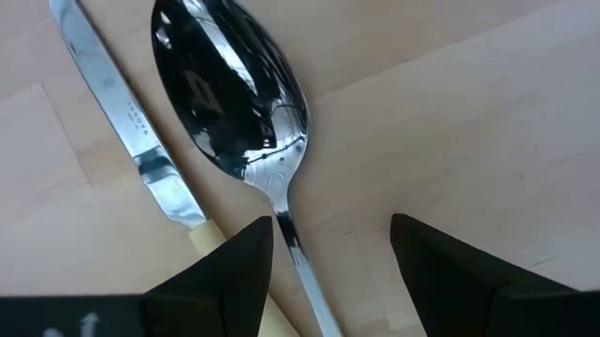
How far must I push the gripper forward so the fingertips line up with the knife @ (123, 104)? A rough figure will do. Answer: 1 centimetre
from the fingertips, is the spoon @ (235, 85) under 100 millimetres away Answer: yes
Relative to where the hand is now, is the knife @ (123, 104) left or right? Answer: left
